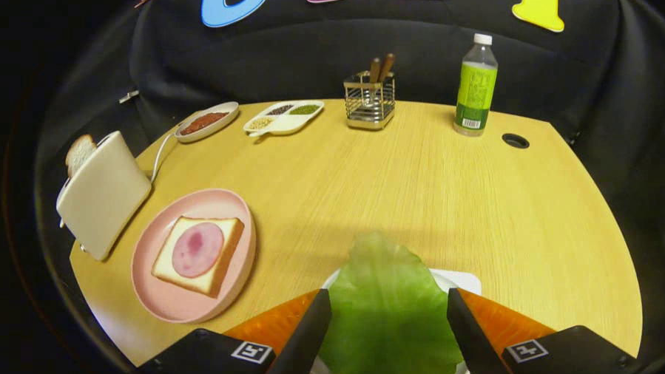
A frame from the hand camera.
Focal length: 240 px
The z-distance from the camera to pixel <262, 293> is 21.4 cm.
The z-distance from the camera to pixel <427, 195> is 28.1 cm.
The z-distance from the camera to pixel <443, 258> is 20.8 cm.
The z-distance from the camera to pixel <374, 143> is 39.9 cm.
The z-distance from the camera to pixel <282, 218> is 29.4 cm.
